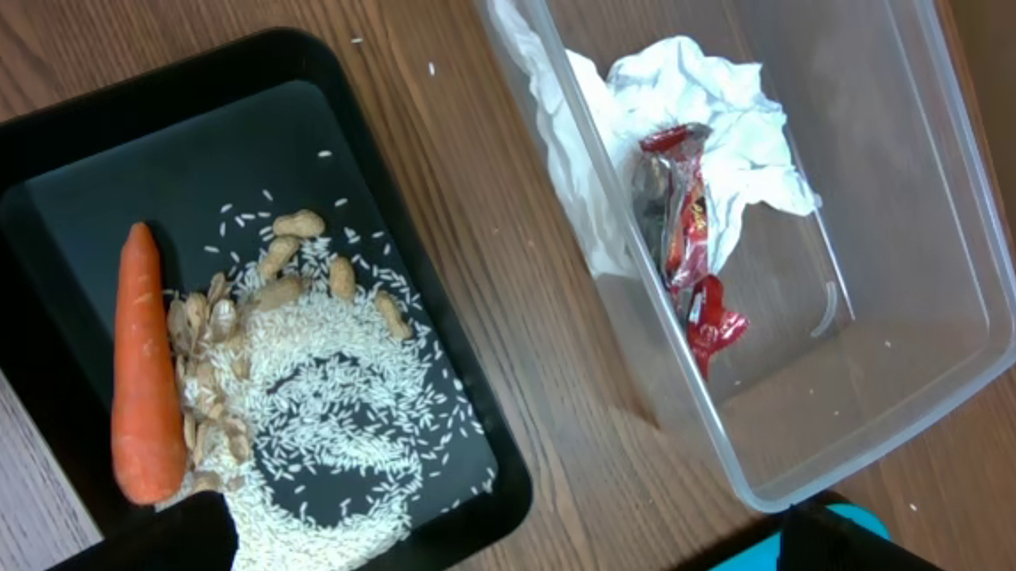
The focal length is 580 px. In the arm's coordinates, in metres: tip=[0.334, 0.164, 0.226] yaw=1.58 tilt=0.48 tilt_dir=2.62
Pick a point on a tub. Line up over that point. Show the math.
Tub: pixel (933, 375)
Going straight down, the gripper lands at: (400, 362)
Error right in the picture ≈ 0.272 m
Error up in the picture ≈ -0.002 m
Picture right, in the arm's axes = (cos(yaw), sin(yaw)) = (cos(1.58), sin(1.58)) = (-0.009, 1.000)
Picture up, in the arm's axes = (-sin(yaw), cos(yaw)) = (-1.000, -0.009)
Move = error right × picture right + error up × picture up = 0.272 × (-0.009, 1.000) + (-0.002) × (-1.000, -0.009) = (0.000, 0.272) m
Target = tip + move = (0.334, 0.164) + (0.000, 0.272) = (0.334, 0.436) m
Length of the move = √(0.000² + 0.272²) = 0.272 m
Lined up before moving (within 0.02 m)? 0.272 ≥ 0.02, so no
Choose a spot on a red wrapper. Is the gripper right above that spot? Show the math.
Red wrapper: pixel (694, 233)
Going straight down, the gripper lands at: (400, 362)
Error right in the picture ≈ 0.146 m
Error up in the picture ≈ 0.071 m
Picture right, in the arm's axes = (cos(yaw), sin(yaw)) = (cos(1.58), sin(1.58)) = (-0.009, 1.000)
Picture up, in the arm's axes = (-sin(yaw), cos(yaw)) = (-1.000, -0.009)
Move = error right × picture right + error up × picture up = 0.146 × (-0.009, 1.000) + 0.071 × (-1.000, -0.009) = (-0.072, 0.145) m
Target = tip + move = (0.334, 0.164) + (-0.072, 0.145) = (0.262, 0.309) m
Length of the move = √((-0.072)² + 0.145²) = 0.162 m
Lined up (within 0.02 m)? 0.162 ≥ 0.02, so no
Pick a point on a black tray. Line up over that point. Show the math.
Black tray: pixel (46, 197)
Going straight down, the gripper lands at: (400, 362)
Error right in the picture ≈ -0.168 m
Error up in the picture ≈ 0.083 m
Picture right, in the arm's axes = (cos(yaw), sin(yaw)) = (cos(1.58), sin(1.58)) = (-0.009, 1.000)
Picture up, in the arm's axes = (-sin(yaw), cos(yaw)) = (-1.000, -0.009)
Move = error right × picture right + error up × picture up = -0.168 × (-0.009, 1.000) + 0.083 × (-1.000, -0.009) = (-0.081, -0.169) m
Target = tip + move = (0.334, 0.164) + (-0.081, -0.169) = (0.253, -0.005) m
Length of the move = √((-0.081)² + (-0.169)²) = 0.187 m
Lined up before moving (within 0.02 m)? 0.187 ≥ 0.02, so no
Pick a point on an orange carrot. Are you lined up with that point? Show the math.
Orange carrot: pixel (146, 362)
Going straight down, the gripper lands at: (400, 362)
Error right in the picture ≈ -0.120 m
Error up in the picture ≈ 0.004 m
Picture right, in the arm's axes = (cos(yaw), sin(yaw)) = (cos(1.58), sin(1.58)) = (-0.009, 1.000)
Picture up, in the arm's axes = (-sin(yaw), cos(yaw)) = (-1.000, -0.009)
Move = error right × picture right + error up × picture up = -0.120 × (-0.009, 1.000) + 0.004 × (-1.000, -0.009) = (-0.003, -0.120) m
Target = tip + move = (0.334, 0.164) + (-0.003, -0.120) = (0.331, 0.044) m
Length of the move = √((-0.003)² + (-0.120)²) = 0.120 m
Lined up (within 0.02 m)? 0.120 ≥ 0.02, so no
